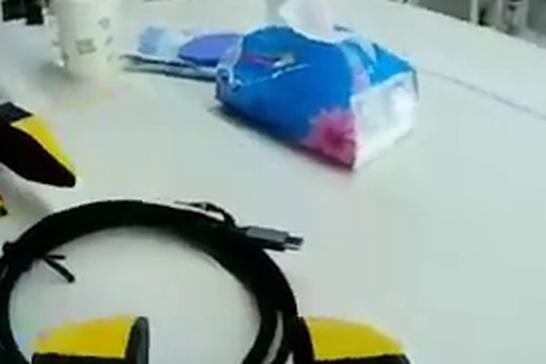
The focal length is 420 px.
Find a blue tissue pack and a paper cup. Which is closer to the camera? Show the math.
Blue tissue pack: pixel (339, 97), depth: about 27.0 cm
Paper cup: pixel (88, 16), depth: about 36.5 cm
Depths: 27.0 < 36.5
Closer to the camera: blue tissue pack
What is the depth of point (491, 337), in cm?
14.0
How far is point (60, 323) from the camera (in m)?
0.151
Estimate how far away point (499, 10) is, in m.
2.012
